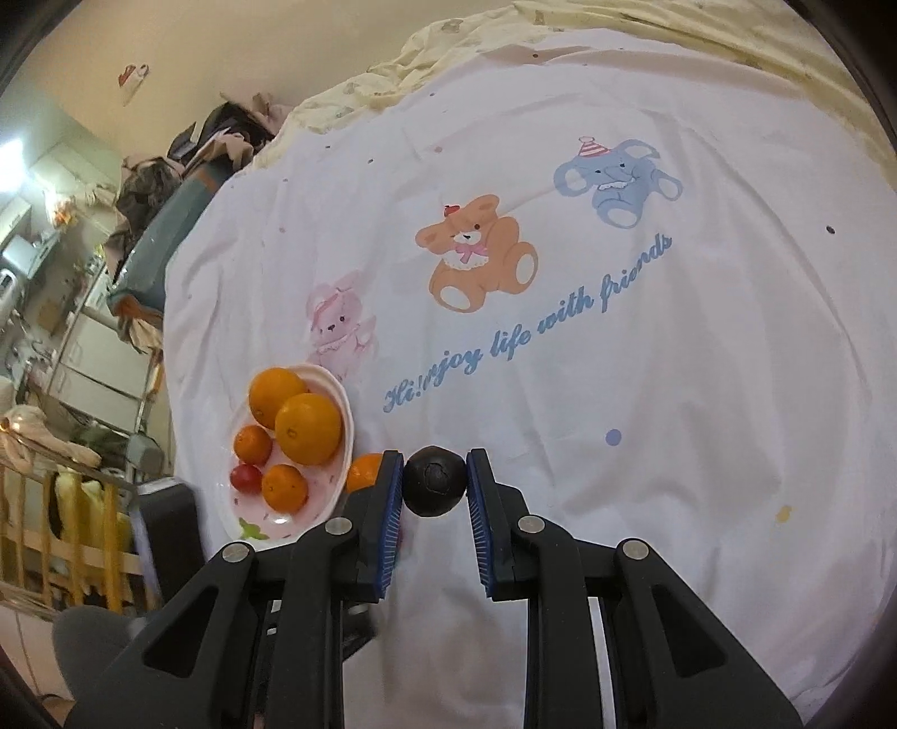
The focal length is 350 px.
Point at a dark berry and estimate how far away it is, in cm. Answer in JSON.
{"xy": [435, 479], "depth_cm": 11.0}
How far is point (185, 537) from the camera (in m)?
0.092
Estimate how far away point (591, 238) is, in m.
0.245
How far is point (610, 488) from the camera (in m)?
0.183
